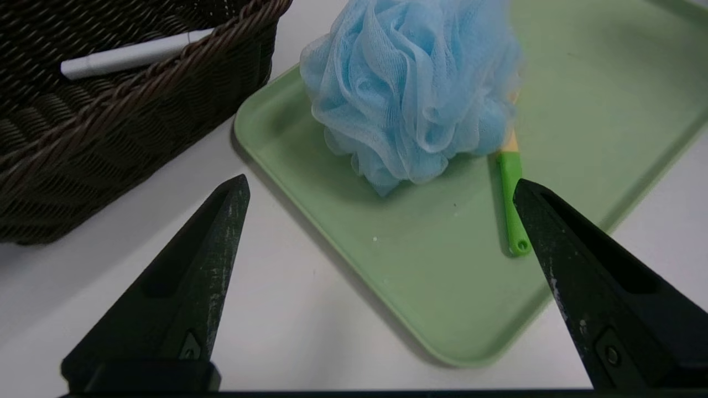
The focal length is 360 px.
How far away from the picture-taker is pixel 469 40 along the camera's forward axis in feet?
0.626

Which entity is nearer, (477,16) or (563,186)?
(477,16)

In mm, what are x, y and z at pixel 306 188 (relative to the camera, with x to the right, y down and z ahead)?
(-36, -10, 273)

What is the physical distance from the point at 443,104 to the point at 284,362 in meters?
0.184

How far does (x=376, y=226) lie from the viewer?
0.842ft

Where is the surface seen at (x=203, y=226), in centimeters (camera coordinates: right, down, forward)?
(-3.9, 0.7, 9.3)

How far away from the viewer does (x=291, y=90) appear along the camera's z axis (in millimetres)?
310

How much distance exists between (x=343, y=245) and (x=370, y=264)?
0.023 meters

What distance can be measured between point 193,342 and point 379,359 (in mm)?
169

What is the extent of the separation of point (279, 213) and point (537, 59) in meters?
0.258

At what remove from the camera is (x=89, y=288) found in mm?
254

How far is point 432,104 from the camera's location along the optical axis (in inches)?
7.65

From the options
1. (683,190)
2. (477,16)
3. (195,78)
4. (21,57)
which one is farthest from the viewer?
(21,57)

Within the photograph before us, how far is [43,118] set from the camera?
0.302 meters

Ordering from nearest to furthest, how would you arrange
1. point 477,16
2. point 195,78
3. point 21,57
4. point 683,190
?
point 477,16 → point 195,78 → point 683,190 → point 21,57

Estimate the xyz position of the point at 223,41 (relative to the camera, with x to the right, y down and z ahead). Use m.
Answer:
(-0.077, -0.096, 0.212)

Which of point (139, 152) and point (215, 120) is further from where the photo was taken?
point (215, 120)

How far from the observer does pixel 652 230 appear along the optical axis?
0.245 m

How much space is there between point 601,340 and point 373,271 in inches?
6.65

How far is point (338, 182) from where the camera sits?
0.895 ft

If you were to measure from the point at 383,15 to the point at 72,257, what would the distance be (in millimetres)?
278

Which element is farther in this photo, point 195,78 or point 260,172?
point 260,172

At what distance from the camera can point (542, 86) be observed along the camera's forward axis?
297mm
